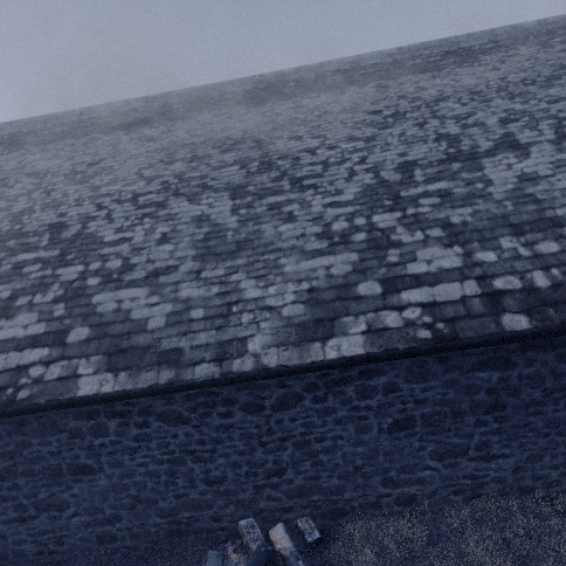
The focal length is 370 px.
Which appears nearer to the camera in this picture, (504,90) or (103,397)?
(103,397)

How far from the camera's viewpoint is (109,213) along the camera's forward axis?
801 cm

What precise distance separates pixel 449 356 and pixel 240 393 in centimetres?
292

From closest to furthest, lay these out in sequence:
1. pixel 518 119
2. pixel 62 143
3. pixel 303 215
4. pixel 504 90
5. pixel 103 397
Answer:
pixel 103 397, pixel 303 215, pixel 518 119, pixel 504 90, pixel 62 143

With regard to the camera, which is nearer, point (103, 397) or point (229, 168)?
point (103, 397)

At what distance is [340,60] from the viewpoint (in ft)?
35.0

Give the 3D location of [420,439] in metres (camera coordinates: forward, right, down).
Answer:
(5.00, 1.95, 2.22)

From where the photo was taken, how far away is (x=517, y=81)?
8.64m

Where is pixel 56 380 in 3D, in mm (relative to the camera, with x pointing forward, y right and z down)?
(5381, -3178, 1405)

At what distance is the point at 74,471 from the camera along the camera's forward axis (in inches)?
216

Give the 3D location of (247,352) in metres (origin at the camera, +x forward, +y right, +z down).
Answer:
(5.10, -0.48, 0.97)

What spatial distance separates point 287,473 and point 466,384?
283 cm

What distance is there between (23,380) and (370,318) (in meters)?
5.01

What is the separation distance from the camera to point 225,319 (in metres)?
5.56

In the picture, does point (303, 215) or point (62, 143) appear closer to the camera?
point (303, 215)

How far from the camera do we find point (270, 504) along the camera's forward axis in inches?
209

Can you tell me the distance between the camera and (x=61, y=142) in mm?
10747

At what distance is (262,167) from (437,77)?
5.15 m

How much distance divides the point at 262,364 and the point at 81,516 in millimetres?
3762

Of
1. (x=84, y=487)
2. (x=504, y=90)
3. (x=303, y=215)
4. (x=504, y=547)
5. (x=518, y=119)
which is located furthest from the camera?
(x=504, y=90)

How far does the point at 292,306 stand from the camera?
5478 mm

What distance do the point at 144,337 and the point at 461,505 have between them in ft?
17.2

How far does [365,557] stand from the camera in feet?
14.3
